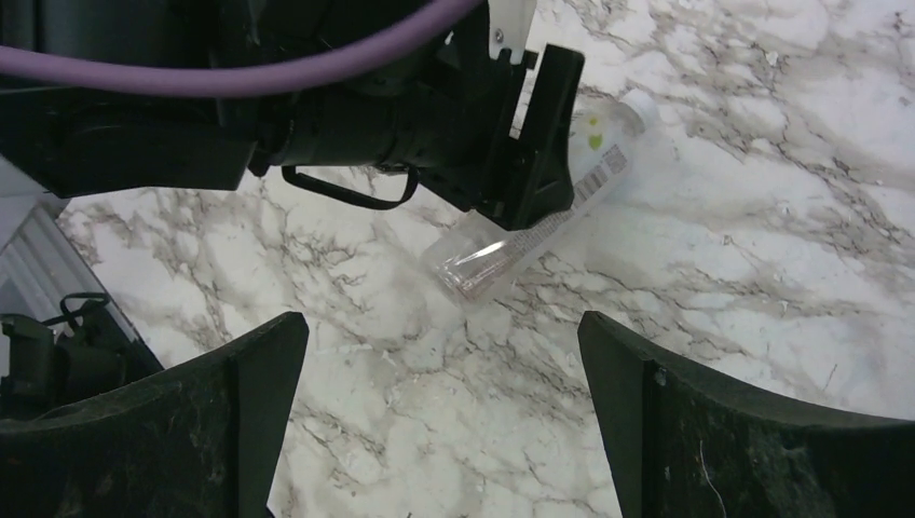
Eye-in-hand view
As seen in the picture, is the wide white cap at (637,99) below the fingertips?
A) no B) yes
A

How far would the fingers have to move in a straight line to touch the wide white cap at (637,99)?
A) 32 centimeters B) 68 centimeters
A

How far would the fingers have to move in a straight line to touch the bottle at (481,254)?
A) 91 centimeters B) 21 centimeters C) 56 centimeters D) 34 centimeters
B

